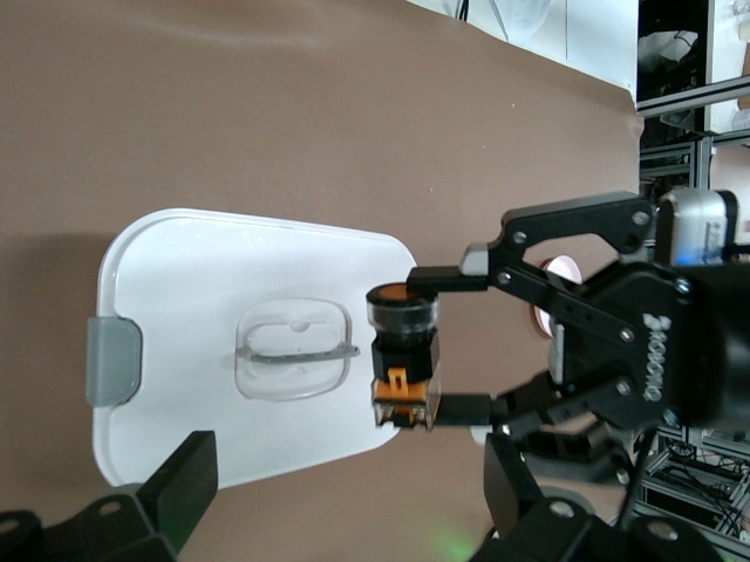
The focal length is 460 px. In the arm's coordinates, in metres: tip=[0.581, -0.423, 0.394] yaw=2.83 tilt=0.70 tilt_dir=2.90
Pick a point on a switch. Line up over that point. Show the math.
Switch: at (402, 357)
Going straight down, the gripper lands at: (164, 359)
Gap right in the picture ≈ 0.054 m
Gap up in the picture ≈ 0.025 m
Picture right, in the arm's axes = (cos(yaw), sin(yaw)) = (cos(2.83), sin(2.83)) = (-0.952, 0.307)
Picture up, in the arm's axes = (-sin(yaw), cos(yaw)) = (-0.307, -0.952)
Move = gap right × picture right + gap up × picture up = 0.054 × (-0.952, 0.307) + 0.025 × (-0.307, -0.952) = (-0.059, -0.007) m
New position = tip + move = (0.581, -0.423) + (-0.059, -0.007) = (0.522, -0.430) m
Length of the move = √((-0.059)² + (-0.007)²) = 0.059 m
Lined up to begin with (within 0.02 m)? 0.059 ≥ 0.02, so no
